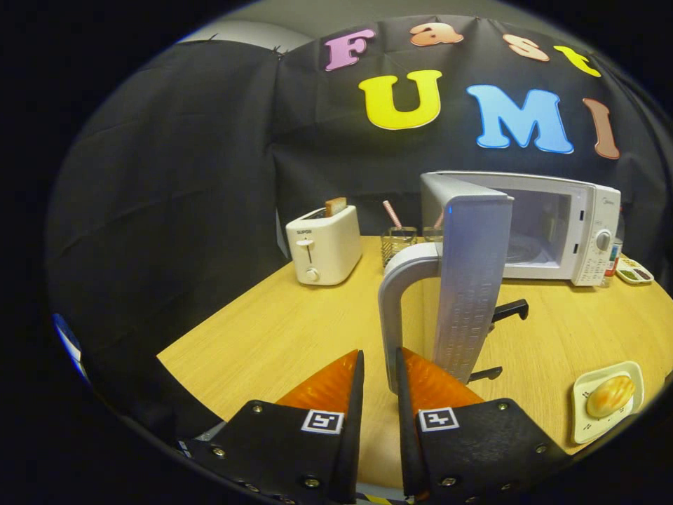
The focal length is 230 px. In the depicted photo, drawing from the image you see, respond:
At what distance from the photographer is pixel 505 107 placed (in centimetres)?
44.2

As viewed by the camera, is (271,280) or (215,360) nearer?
(215,360)

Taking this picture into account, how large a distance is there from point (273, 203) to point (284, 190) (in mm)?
82

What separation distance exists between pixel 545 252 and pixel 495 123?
512 millimetres

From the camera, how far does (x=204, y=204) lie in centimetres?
70.5

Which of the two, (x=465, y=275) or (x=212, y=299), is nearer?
(x=465, y=275)

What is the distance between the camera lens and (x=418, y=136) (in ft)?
2.142

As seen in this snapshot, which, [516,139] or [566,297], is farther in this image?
[516,139]

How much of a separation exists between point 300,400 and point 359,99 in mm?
965

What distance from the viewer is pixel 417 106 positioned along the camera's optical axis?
609 mm

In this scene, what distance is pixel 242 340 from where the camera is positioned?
1.220ft

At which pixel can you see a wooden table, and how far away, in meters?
[275,337], 0.374 meters

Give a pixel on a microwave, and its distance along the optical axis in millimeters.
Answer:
[555,228], 305 millimeters

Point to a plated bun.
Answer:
(610, 395)

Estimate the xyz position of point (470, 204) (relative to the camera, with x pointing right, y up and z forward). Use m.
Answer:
(0.054, 0.024, 0.081)

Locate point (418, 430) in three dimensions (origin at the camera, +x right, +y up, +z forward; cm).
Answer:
(2.5, -7.3, 5.3)

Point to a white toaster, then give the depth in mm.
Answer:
(323, 245), 481 mm

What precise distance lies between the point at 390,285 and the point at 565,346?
0.324 m

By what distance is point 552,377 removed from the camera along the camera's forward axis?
0.471ft

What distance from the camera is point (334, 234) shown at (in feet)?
1.578

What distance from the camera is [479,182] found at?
30.8 cm
